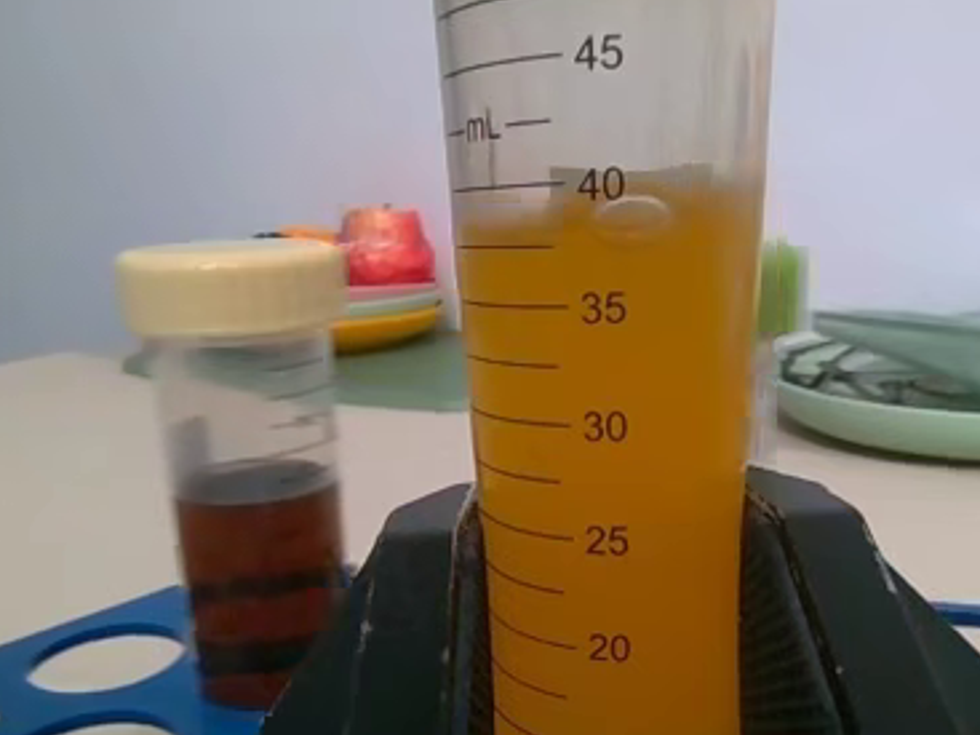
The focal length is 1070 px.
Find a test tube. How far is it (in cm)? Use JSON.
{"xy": [233, 316], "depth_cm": 15.5}
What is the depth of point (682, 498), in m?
0.085
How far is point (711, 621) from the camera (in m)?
0.091
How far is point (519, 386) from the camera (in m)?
0.084
